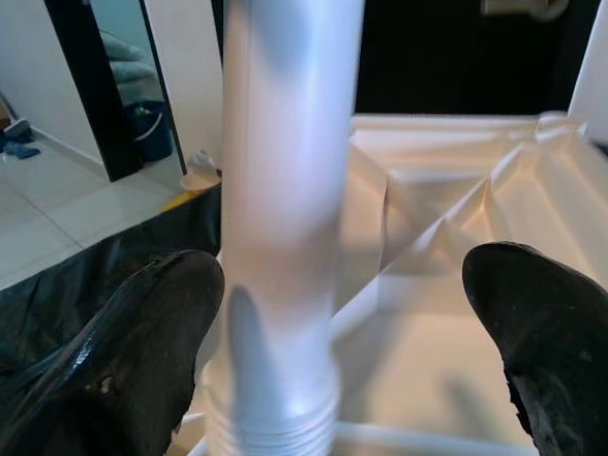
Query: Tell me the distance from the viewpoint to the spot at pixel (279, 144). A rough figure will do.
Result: Somewhere near 10 centimeters.
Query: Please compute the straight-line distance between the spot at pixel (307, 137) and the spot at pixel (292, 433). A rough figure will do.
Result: My estimate is 8 centimeters.
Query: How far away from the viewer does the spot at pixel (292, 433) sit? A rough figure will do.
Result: I'd estimate 12 centimeters.
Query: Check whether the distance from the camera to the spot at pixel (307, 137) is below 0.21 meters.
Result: Yes
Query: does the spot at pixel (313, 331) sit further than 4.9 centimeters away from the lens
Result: Yes
